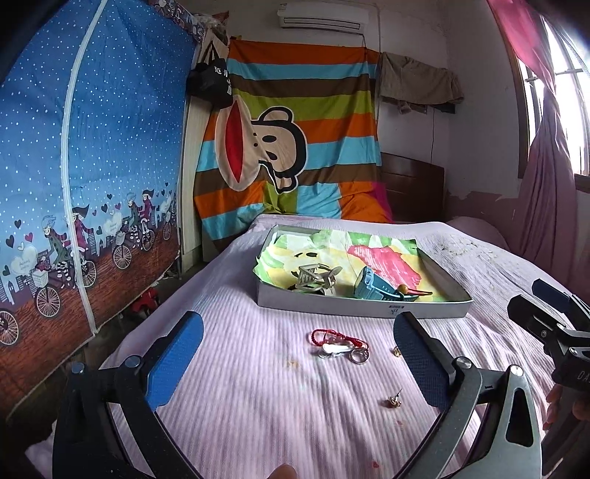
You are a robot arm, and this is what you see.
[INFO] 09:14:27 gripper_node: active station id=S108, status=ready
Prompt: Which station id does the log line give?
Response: The station id in the log line is S108.

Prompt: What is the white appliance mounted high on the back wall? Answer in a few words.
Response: An air conditioner

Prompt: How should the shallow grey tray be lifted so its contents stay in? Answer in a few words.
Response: Keep level, support both sides

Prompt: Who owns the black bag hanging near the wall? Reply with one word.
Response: Unknown

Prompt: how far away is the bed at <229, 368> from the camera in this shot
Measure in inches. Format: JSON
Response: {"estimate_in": 6.7}

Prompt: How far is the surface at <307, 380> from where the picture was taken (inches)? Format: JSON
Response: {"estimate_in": 7.1}

